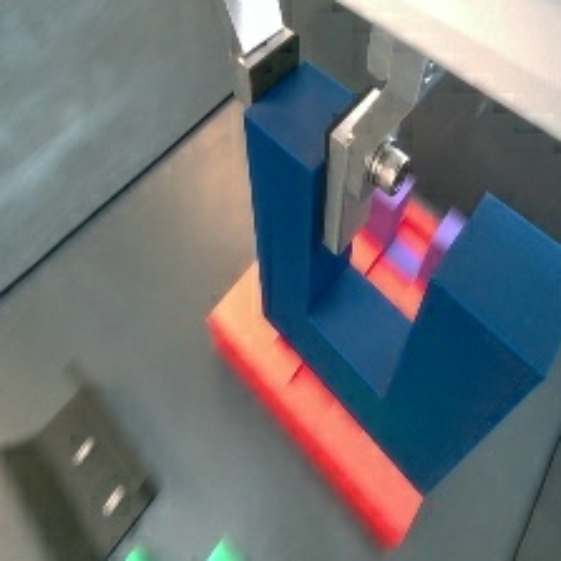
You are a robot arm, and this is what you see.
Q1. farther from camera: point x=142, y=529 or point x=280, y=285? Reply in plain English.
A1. Point x=142, y=529 is the more distant one.

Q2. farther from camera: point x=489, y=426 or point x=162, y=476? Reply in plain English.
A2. Point x=162, y=476 is the more distant one.

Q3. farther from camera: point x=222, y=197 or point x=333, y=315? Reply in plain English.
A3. Point x=222, y=197 is the more distant one.

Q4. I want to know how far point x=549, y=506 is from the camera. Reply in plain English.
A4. About 36.0 cm.

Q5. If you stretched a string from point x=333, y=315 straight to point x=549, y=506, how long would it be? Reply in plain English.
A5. About 33.3 cm.

